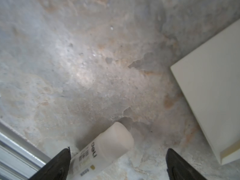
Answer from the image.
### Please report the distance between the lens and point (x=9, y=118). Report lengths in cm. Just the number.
9.0

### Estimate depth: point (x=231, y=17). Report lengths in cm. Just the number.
6.9

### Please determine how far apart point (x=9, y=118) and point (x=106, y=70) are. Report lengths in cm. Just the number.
10.4

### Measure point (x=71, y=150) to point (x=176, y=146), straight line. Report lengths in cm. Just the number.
11.1

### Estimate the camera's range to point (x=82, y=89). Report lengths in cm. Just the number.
8.2

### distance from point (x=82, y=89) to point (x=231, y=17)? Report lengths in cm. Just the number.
10.8

